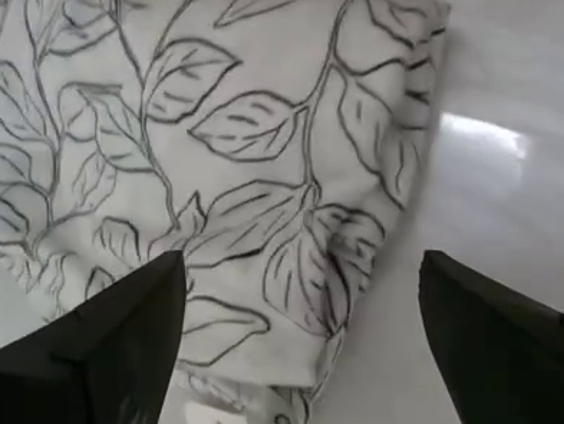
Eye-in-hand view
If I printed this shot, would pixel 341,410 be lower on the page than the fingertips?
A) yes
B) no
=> A) yes
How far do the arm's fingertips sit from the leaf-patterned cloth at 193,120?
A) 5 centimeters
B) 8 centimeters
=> B) 8 centimeters
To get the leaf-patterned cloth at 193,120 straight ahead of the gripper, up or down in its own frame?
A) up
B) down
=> A) up
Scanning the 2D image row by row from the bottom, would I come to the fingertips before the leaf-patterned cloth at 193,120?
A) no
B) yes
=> B) yes
